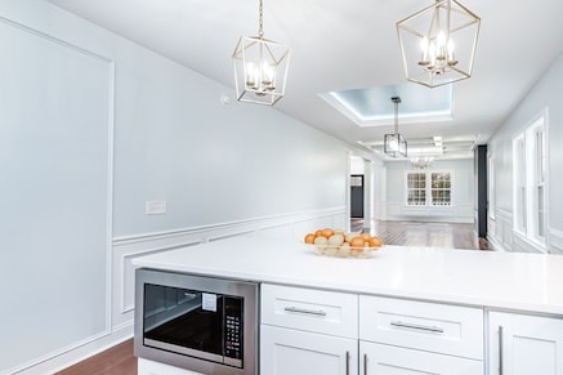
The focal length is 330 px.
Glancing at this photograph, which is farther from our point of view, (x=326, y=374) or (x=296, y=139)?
(x=296, y=139)

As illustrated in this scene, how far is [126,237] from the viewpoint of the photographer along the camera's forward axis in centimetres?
297

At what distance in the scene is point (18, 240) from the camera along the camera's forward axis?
235cm

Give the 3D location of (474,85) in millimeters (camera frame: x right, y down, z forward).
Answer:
(2254, -1182, 3589)

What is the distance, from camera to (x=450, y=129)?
19.9ft

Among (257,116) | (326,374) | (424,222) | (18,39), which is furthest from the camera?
(424,222)

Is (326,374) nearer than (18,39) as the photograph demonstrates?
Yes

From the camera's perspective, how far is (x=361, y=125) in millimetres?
6162

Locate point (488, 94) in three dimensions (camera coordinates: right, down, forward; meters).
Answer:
(2.61, -1.17, 3.86)

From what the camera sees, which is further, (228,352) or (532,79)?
(532,79)

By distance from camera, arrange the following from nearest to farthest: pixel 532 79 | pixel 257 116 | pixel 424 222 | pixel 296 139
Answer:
pixel 532 79 < pixel 257 116 < pixel 296 139 < pixel 424 222

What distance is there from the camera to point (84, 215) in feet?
8.83

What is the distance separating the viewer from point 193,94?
3640 mm

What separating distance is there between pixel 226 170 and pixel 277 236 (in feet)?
5.10

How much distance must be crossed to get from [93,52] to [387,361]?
2.91 m

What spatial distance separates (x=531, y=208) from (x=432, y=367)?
374 centimetres

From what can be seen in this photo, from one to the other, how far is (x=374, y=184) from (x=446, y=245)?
5.40m

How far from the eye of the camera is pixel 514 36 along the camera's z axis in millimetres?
2407

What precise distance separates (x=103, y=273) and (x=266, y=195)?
2457 millimetres

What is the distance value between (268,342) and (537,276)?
1151mm

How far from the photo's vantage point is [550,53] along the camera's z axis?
8.58 feet

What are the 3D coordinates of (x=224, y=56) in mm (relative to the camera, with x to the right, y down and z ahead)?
(-495, -1213, 3175)

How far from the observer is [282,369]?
141cm
